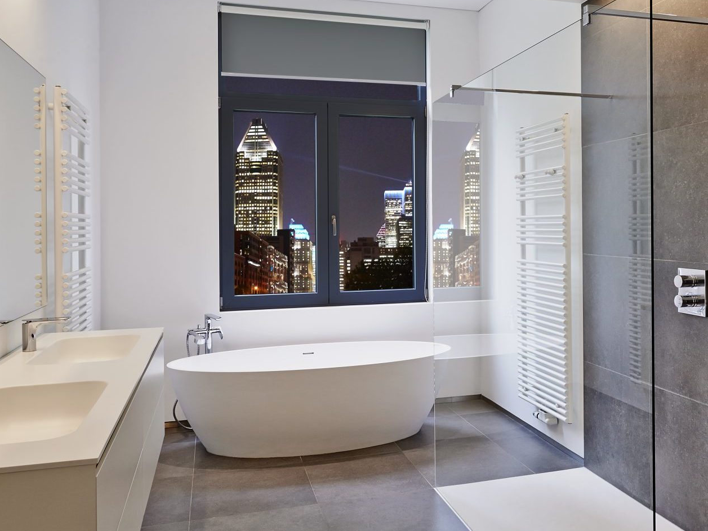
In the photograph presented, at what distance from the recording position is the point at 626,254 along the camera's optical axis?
2014 mm

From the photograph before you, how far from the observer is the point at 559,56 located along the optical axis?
224cm

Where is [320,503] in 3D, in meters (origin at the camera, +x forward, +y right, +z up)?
(3.50, -0.15, -1.17)

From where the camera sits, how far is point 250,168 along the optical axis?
206 inches

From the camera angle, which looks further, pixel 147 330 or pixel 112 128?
pixel 112 128

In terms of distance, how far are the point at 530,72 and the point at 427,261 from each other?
2967 millimetres

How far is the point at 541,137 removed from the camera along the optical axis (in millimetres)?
2439

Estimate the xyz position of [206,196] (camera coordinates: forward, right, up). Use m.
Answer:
(4.93, -1.01, 0.49)

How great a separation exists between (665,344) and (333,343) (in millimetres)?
2625

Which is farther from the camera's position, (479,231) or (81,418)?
(479,231)

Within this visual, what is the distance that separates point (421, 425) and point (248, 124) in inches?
99.3

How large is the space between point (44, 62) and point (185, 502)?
2202 mm

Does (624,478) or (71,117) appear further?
(71,117)

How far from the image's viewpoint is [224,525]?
3.29 meters

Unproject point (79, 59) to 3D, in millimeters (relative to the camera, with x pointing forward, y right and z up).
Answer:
(4063, -1544, 1175)

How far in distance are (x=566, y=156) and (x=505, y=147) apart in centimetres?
44

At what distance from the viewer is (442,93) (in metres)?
5.24

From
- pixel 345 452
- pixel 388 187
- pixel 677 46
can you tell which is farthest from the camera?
pixel 388 187

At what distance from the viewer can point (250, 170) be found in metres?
5.24

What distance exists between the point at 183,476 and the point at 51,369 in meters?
1.61

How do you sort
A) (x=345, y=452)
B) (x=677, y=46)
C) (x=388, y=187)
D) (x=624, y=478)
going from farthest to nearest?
(x=388, y=187)
(x=345, y=452)
(x=677, y=46)
(x=624, y=478)

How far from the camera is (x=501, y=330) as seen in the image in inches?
107

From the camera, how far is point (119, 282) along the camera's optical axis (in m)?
4.83
